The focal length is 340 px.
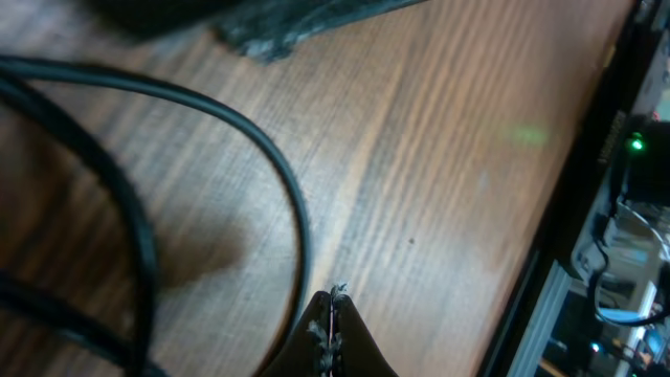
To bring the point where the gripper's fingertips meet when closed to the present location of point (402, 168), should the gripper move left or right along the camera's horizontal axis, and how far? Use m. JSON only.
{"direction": "right", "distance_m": 0.029}

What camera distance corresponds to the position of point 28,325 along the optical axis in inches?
2.98

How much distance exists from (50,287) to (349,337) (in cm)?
6.9

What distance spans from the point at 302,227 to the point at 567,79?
22.9 cm

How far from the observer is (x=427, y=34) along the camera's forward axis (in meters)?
0.137

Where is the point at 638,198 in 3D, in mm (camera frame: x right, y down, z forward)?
(217, 6, 242)

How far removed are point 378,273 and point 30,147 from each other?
12.4 centimetres

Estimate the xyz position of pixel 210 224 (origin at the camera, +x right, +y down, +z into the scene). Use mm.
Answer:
(-36, 10, 98)

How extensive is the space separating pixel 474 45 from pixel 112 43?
14.7cm

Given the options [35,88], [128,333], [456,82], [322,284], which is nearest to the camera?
[35,88]

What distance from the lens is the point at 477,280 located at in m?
0.216

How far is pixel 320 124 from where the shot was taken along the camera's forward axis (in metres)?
0.114

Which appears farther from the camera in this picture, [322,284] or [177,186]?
[322,284]

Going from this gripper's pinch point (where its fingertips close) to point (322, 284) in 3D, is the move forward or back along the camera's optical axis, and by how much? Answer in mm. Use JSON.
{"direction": "forward", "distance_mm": 36}

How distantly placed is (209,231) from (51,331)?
41 mm

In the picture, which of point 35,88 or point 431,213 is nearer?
point 35,88

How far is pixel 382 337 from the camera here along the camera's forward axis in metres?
0.163

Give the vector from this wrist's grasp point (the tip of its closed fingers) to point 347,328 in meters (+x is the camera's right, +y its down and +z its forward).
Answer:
(0.003, -0.005, -0.025)

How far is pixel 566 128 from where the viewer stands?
0.254m

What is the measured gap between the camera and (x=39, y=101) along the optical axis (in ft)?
0.224

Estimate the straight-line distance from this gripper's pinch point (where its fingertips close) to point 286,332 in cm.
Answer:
3.9

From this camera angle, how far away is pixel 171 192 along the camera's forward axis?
0.089 metres

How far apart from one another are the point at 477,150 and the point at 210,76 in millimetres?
143

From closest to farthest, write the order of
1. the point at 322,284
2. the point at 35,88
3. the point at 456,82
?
the point at 35,88
the point at 322,284
the point at 456,82

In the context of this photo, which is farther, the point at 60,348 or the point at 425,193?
the point at 425,193

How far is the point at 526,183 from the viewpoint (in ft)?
0.756

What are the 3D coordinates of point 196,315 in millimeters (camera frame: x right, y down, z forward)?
(-42, 38, 101)
